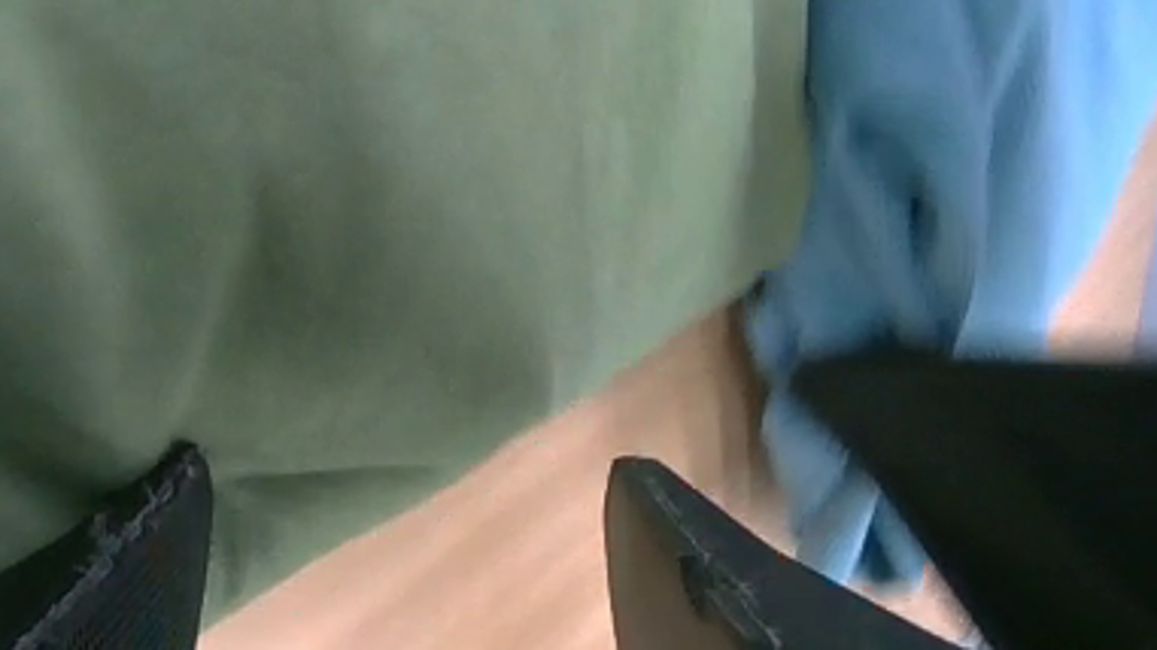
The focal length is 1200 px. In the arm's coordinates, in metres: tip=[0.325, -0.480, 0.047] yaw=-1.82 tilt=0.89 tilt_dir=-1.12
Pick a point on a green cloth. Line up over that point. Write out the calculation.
Green cloth: pixel (56, 31)
Spot straight below the gripper: (341, 436)
Offset right in the picture ~ -0.037 m
Offset up in the picture ~ 0.056 m
Picture right, in the arm's axes = (cos(yaw), sin(yaw)) = (cos(-1.82), sin(-1.82)) = (-0.247, -0.969)
Picture up, in the arm's axes = (-sin(yaw), cos(yaw)) = (0.969, -0.247)
Move = offset right * picture right + offset up * picture up = -0.037 * (-0.247, -0.969) + 0.056 * (0.969, -0.247) = (0.063, 0.022) m
New position = tip + move = (0.325, -0.480) + (0.063, 0.022) = (0.388, -0.458) m
Length of the move = sqrt(0.063**2 + 0.022**2) = 0.067 m
Lined up to begin with (within 0.02 m)? 0.067 >= 0.02, so no
